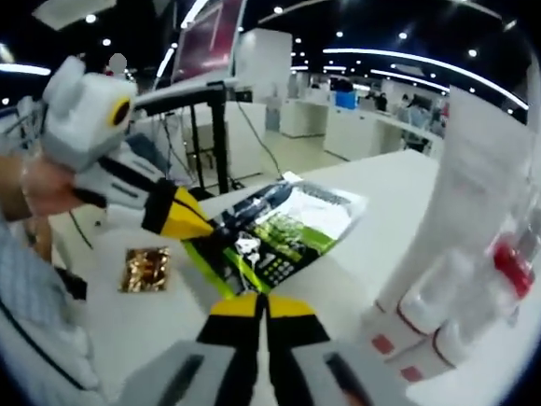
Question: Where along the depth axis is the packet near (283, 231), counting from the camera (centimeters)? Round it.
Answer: 17 cm

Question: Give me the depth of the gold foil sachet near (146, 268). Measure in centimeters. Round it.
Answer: 18 cm

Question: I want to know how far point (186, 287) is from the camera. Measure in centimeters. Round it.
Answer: 17 cm

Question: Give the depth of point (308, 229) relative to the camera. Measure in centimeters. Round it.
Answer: 16 cm

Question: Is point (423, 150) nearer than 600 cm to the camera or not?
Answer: yes

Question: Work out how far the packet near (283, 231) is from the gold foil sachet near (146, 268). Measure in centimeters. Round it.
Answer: 16 cm

